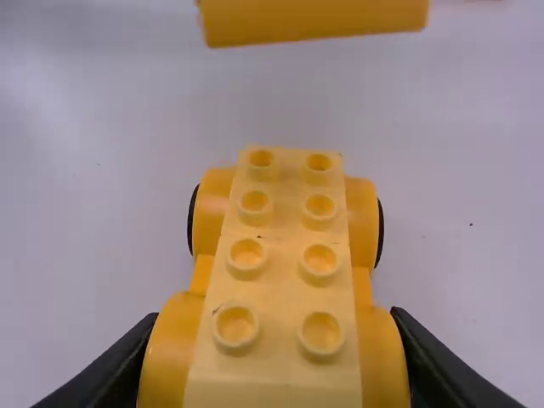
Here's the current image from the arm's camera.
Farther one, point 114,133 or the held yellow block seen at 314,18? point 114,133
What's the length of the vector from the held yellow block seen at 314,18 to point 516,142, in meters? ~0.181 m
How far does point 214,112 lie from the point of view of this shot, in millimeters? ~187 mm
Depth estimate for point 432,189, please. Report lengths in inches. ~5.9 in
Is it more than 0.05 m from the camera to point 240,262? yep
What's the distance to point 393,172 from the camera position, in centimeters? ~15.7 cm
